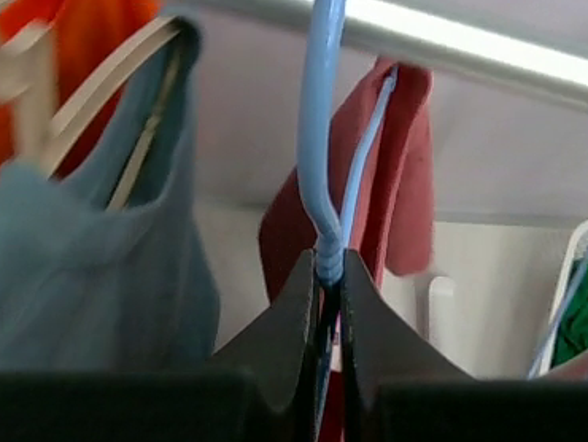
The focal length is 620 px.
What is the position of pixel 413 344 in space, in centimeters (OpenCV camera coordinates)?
(1.7, 1.7, 8.8)

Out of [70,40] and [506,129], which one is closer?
[70,40]

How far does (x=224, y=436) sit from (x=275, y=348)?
0.05 metres

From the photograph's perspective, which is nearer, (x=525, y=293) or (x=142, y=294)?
(x=142, y=294)

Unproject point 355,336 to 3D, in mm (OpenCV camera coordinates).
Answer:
(9, 17, 93)

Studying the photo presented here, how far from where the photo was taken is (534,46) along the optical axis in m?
0.17

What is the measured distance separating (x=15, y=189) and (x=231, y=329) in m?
0.45

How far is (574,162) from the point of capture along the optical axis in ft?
2.29

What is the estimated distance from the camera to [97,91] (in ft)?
0.89

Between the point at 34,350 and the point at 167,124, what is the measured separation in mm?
179

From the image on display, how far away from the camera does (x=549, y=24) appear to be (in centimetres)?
51.0

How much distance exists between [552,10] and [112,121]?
37.4cm

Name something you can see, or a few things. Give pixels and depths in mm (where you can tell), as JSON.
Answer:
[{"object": "rail", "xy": [539, 62], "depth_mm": 168}, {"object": "red shirt", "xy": [393, 174]}]

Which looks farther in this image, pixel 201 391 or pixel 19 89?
pixel 19 89

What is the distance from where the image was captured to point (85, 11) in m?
0.38

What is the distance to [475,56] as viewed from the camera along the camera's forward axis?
0.17m

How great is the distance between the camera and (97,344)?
0.33 metres

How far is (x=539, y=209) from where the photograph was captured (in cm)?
78.6
